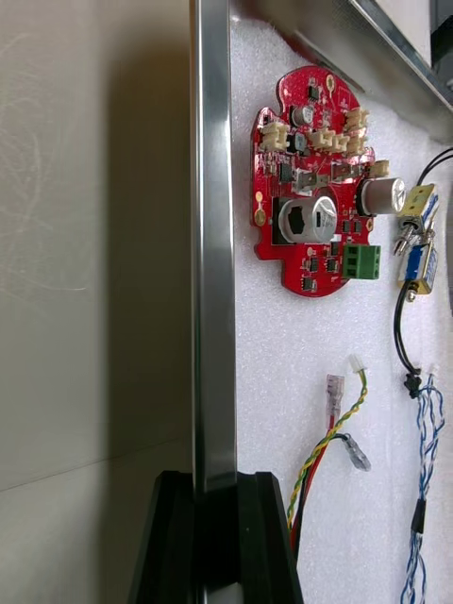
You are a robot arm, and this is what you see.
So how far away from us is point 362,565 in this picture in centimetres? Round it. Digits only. 20
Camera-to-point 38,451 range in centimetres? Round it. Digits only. 10
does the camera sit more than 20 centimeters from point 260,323 No.
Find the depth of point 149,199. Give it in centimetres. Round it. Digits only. 13
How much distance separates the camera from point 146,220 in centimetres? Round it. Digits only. 13
